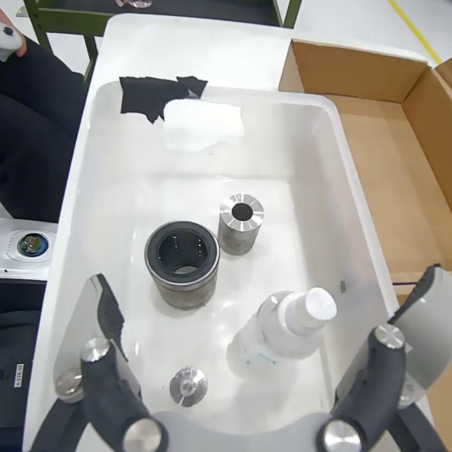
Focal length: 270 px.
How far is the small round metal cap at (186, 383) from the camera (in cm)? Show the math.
Real size ≈ 2.4 cm
Endpoints: (176, 373), (202, 399)
Size in the image = √((202 - 176)² + (399 - 373)²) = 37 px
Depth = focal length × real size / size in the image = 270 × 2.4 / 37 = 17.5 cm
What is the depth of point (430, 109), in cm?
36.2
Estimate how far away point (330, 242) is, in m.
0.230
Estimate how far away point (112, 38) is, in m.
0.376
